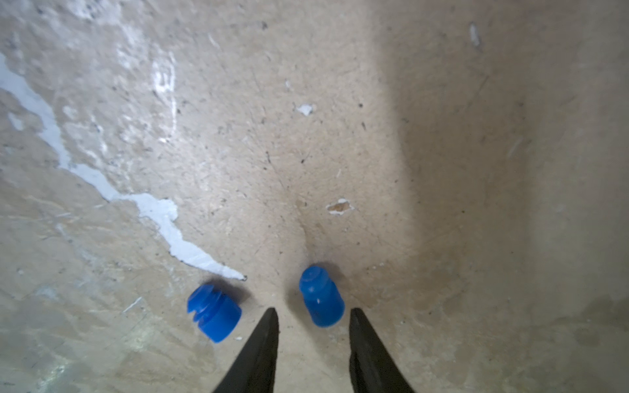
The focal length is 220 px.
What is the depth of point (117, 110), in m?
0.07
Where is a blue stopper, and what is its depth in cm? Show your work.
Pixel: (324, 302)
Edges: (305, 303), (336, 288)
Apparent span = sqrt((336 - 305)^2 + (303 - 288)^2) = 34 px
Physical span: about 1.5 cm
Depth = focal length * physical span / apparent span = 220 * 1.5 / 34 = 9.7 cm
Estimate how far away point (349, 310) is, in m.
0.11
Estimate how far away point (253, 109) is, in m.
0.07
